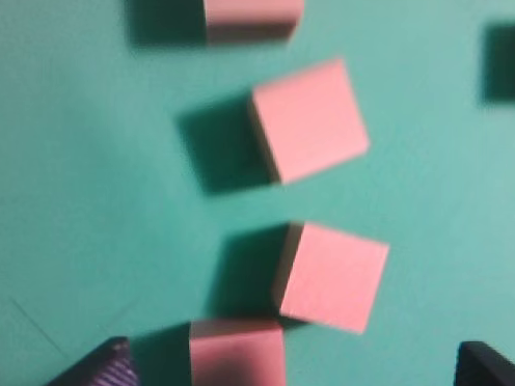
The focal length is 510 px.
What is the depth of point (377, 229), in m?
0.21
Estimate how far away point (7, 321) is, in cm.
18.7
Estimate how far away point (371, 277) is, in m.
0.18
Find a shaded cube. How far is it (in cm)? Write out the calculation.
Position in the image: (239, 374)
Endpoints: (191, 376), (286, 369)
Span in pixels = √((286 − 191)² + (376 − 369)²) = 95 px
Real span ≈ 3.3 cm
Distance from the camera = focal length × real span / span in pixels = 510 × 3.3 / 95 = 17.7 cm
